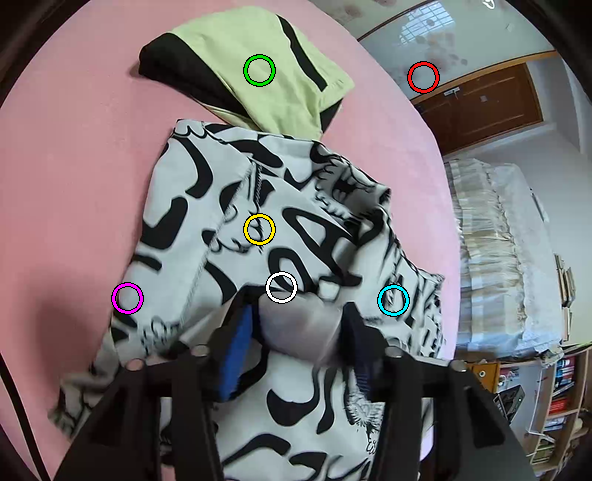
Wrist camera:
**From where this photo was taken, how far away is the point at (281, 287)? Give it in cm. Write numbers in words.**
twenty centimetres

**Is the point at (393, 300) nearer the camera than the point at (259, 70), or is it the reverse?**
the point at (259, 70)

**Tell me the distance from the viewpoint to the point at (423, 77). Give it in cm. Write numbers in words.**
one hundred twenty-two centimetres

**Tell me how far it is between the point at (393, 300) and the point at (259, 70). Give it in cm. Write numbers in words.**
thirty-six centimetres

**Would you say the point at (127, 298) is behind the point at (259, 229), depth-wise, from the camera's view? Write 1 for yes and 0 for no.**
0

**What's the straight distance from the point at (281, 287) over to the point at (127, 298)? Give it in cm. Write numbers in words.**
thirteen centimetres

